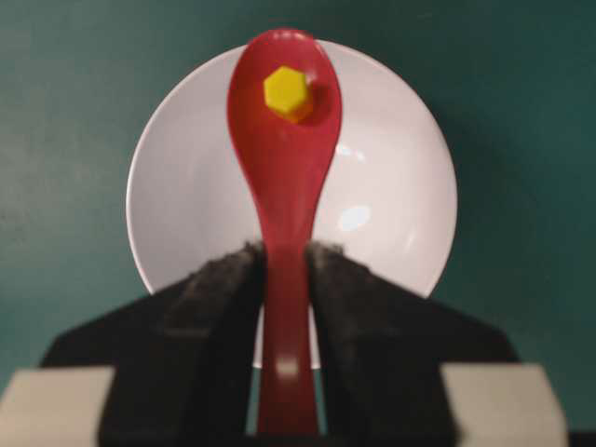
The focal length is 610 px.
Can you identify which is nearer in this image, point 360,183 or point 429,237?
point 429,237

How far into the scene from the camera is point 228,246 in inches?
12.92

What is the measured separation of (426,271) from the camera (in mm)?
273

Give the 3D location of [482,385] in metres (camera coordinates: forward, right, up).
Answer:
(0.075, 0.023, -0.019)

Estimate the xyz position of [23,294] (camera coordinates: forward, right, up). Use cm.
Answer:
(35.8, -16.0, -3.7)

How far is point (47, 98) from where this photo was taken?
1.182 feet

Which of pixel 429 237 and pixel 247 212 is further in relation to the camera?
pixel 247 212

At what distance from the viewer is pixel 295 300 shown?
15.7 centimetres

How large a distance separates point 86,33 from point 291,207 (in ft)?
0.832

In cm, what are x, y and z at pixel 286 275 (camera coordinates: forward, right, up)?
(16.0, -0.2, -1.1)

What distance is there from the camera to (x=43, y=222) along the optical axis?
358mm

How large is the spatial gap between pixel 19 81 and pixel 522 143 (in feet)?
0.966

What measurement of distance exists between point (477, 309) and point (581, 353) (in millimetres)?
58

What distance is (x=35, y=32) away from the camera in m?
0.362

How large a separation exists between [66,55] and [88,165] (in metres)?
0.067

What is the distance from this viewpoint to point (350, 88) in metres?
0.304

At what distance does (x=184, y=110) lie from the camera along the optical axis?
29.9cm

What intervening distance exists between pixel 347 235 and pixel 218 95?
9.9 cm

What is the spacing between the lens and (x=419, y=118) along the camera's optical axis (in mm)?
280

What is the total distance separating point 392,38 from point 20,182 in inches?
9.18
